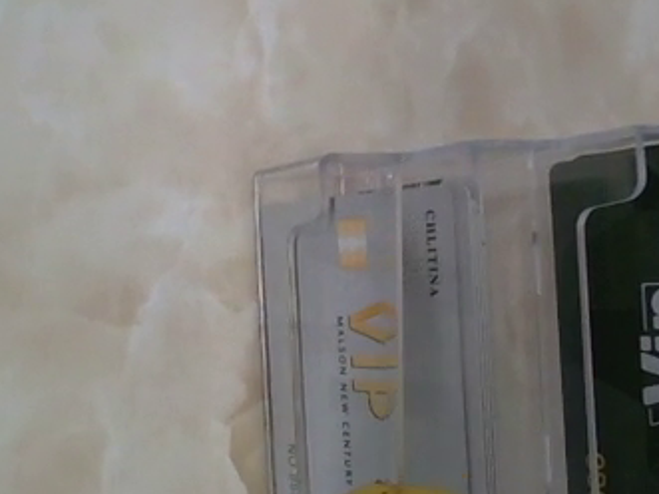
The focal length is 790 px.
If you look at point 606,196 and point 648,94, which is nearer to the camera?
point 606,196

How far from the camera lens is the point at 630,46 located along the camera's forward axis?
0.244 m

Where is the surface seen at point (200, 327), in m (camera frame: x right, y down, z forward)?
(-0.030, 0.019, 0.189)

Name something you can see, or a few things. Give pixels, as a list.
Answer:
- clear tray (518, 172)

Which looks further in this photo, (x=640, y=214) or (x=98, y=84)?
(x=98, y=84)

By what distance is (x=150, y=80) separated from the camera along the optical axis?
0.186 metres

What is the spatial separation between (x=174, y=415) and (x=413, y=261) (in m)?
0.068

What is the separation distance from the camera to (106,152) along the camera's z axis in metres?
0.182

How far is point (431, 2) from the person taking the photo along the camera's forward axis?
0.709 ft

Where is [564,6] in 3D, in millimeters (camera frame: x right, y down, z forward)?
(72, -74, 234)

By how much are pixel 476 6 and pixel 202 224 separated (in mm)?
102

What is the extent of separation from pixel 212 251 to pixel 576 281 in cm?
8.5

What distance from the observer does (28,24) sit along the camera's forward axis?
0.177 m

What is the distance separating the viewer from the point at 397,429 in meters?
0.168

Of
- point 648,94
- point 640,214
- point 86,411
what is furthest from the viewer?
point 648,94

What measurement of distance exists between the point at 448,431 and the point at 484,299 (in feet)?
0.092

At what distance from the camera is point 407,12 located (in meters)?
0.213

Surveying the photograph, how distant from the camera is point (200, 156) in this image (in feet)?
0.625
